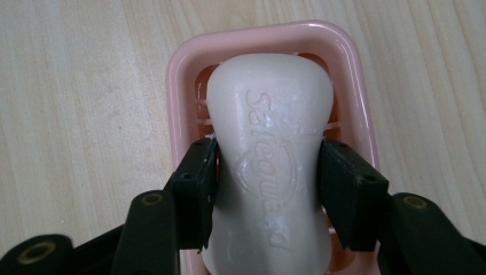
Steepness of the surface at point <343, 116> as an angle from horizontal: 64°
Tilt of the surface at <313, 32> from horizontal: 11°
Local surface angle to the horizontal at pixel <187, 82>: 29°
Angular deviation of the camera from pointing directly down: 4°
